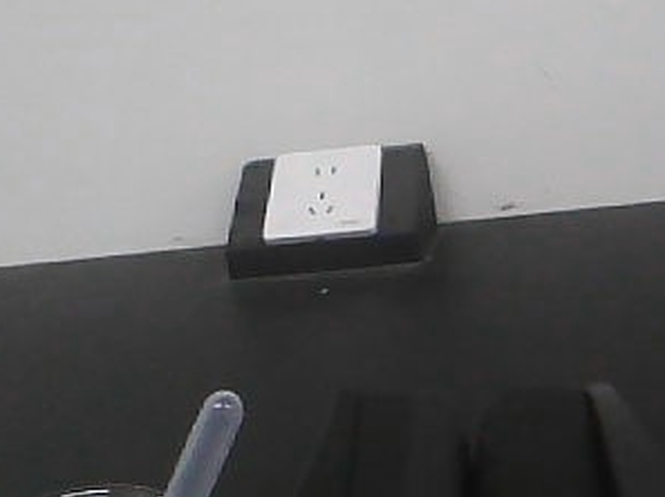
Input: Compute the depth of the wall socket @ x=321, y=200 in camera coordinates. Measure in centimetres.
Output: 84.6
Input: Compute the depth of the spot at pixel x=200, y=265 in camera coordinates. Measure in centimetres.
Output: 89.1
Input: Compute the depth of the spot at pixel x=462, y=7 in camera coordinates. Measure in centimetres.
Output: 83.2
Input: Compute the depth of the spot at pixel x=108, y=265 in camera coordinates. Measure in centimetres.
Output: 93.5
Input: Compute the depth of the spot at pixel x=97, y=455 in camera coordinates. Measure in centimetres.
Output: 60.6
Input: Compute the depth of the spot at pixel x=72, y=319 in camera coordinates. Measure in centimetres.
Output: 82.3
